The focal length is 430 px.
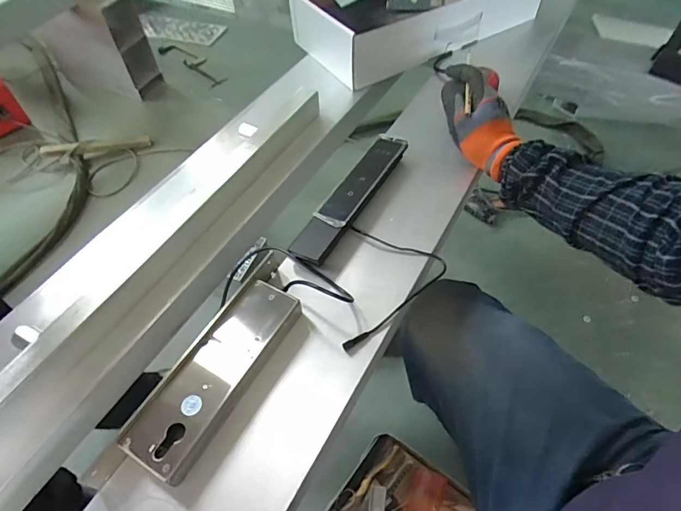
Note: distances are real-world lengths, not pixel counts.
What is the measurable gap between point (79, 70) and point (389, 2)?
1.45m

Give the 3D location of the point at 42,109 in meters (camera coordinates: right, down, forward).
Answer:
(-1.102, -0.538, 1.593)

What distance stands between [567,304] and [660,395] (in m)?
0.28

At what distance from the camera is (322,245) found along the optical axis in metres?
0.52

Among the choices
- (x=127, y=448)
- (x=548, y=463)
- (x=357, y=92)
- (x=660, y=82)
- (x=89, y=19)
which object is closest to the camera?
(x=127, y=448)

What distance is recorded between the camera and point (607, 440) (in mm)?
445

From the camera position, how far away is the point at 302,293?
1.573 feet

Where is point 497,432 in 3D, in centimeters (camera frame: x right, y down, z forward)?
(17.5, 19.7, 47.9)

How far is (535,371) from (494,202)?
918mm

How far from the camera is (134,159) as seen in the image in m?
1.49

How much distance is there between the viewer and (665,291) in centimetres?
41.4

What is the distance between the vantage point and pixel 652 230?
421mm

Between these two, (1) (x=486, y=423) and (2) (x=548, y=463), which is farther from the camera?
(1) (x=486, y=423)

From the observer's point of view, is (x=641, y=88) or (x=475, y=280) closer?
(x=641, y=88)

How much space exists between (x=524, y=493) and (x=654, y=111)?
860mm

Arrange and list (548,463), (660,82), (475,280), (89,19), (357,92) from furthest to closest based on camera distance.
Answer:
1. (89,19)
2. (475,280)
3. (660,82)
4. (357,92)
5. (548,463)

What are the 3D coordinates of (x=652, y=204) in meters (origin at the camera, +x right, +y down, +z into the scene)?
(0.309, -0.050, 0.427)

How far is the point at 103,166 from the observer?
1.47 meters

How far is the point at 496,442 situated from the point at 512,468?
3.1cm

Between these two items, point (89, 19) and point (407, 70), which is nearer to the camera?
point (407, 70)

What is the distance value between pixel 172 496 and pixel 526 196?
49.4 cm

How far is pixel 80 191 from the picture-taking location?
1.34 meters

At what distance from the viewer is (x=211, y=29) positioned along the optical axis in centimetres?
191.5
